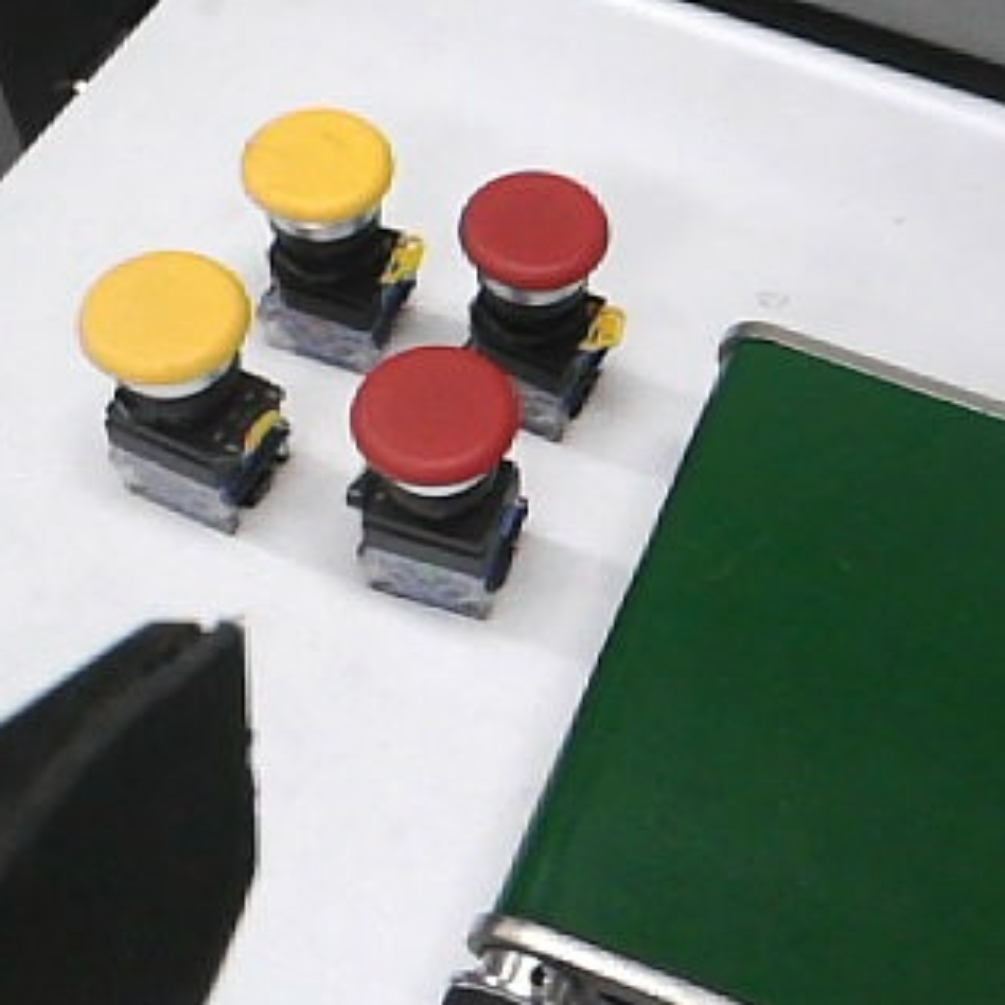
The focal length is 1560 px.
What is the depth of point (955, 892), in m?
0.31
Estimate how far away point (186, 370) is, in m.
0.36
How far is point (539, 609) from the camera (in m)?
0.41
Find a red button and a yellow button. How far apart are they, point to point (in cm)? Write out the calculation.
Red button: at (434, 415), depth ≈ 35.4 cm
Yellow button: at (166, 313), depth ≈ 36.2 cm
Gap across the image ≈ 6.7 cm
Depth gap = 36.2 - 35.4 = 0.8 cm
Straight-line distance = √(gap across the image² + depth gap²) = √(6.7² + 0.8²) = 6.7 cm
